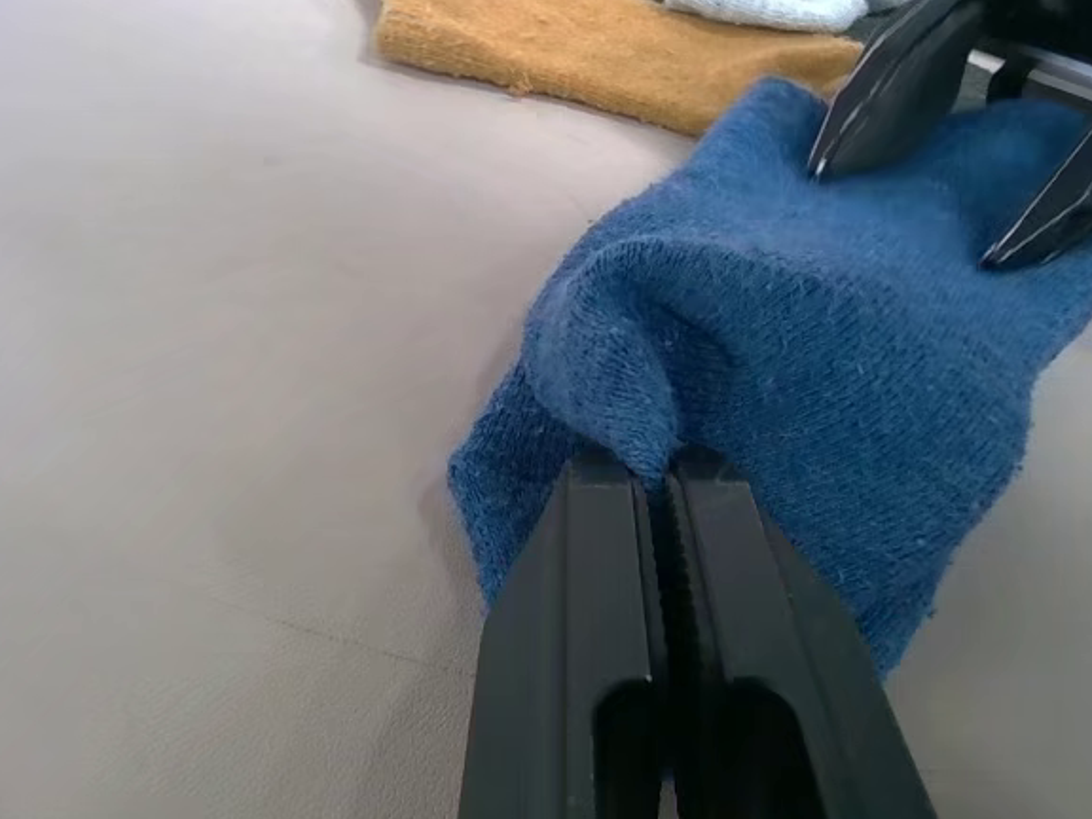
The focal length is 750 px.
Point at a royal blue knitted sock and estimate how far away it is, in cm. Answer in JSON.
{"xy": [852, 404], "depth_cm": 10.0}
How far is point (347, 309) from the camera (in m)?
0.117
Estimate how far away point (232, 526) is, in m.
0.090
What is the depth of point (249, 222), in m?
0.127
